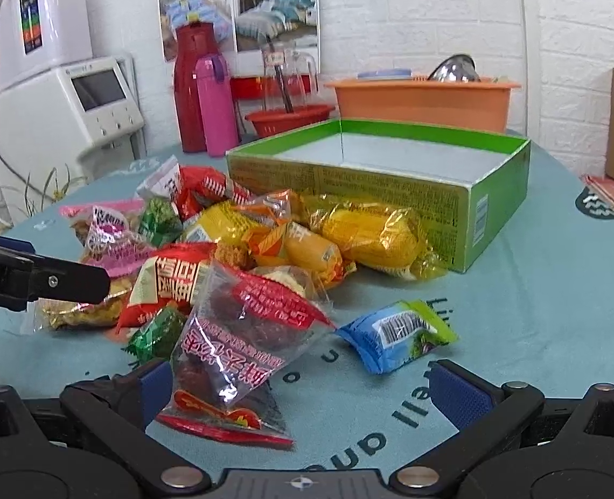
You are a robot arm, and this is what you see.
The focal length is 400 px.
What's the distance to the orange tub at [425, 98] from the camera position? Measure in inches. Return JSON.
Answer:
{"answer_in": 21.7}
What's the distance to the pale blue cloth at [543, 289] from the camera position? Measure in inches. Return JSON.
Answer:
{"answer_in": 9.6}
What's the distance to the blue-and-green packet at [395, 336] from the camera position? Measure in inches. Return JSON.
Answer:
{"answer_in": 7.8}
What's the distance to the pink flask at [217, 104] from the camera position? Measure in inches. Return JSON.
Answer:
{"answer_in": 27.3}
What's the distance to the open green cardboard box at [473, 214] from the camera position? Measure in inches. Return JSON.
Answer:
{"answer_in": 10.4}
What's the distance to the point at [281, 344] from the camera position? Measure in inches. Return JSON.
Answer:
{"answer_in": 7.3}
